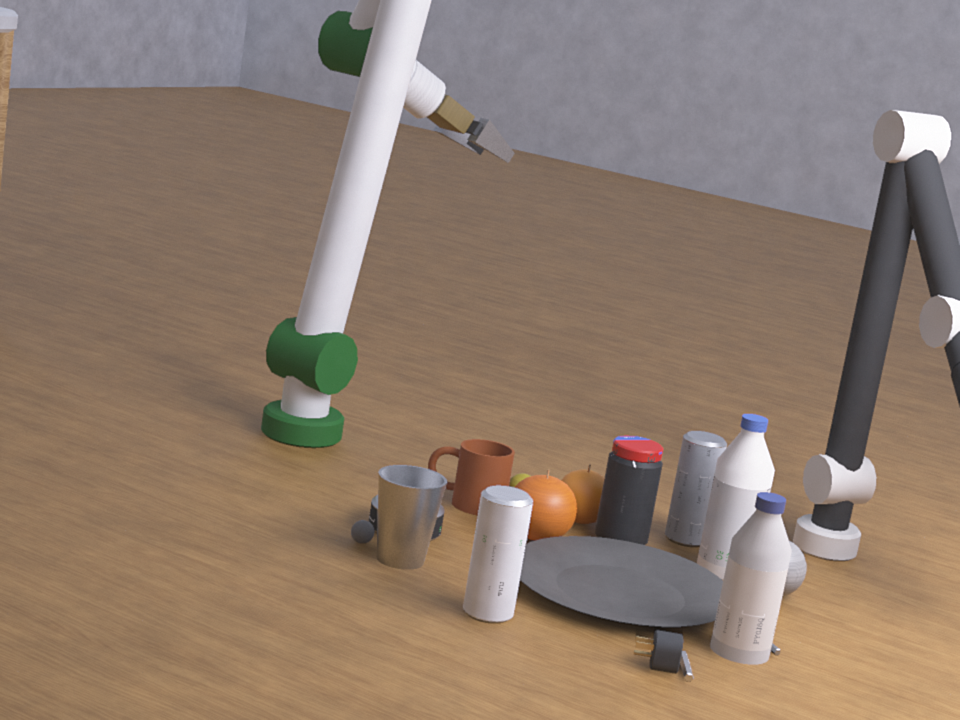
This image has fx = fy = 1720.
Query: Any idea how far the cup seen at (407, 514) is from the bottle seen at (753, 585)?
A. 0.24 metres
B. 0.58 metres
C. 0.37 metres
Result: C
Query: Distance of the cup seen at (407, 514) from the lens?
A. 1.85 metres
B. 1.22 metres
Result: A
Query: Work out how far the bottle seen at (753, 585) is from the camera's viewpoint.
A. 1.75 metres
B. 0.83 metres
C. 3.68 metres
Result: A
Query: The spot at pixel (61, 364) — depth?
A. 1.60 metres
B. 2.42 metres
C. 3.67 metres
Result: B
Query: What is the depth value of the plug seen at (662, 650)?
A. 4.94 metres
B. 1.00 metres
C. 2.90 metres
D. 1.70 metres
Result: D
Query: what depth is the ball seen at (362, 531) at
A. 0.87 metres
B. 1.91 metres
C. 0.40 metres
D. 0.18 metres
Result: B
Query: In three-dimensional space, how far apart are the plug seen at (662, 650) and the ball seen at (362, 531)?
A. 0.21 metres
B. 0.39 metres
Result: B
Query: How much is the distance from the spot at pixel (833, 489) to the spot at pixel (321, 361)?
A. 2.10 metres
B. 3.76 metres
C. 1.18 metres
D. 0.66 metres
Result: D
